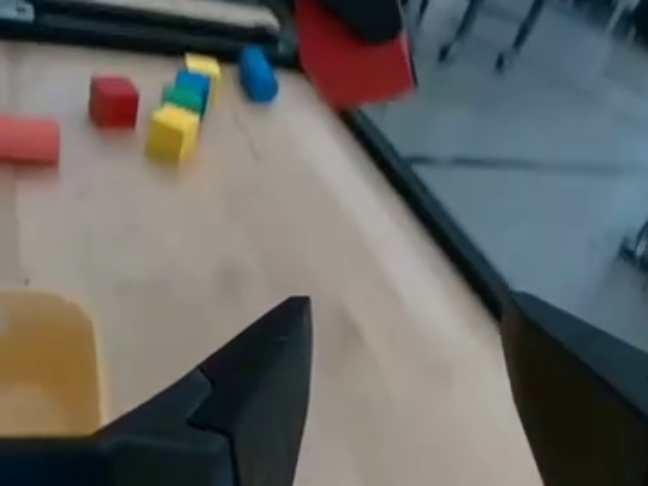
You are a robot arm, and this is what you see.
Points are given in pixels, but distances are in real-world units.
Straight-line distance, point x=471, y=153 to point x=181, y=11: 88.2 inches.
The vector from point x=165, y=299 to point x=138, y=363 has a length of 1.9 inches.
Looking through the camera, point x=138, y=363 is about 11.7 inches away.
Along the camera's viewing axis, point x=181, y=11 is 24.9 inches out.
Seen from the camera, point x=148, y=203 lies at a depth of 15.5 inches.
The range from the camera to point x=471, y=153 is 105.5 inches.
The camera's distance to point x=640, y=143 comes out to 142.2 inches.
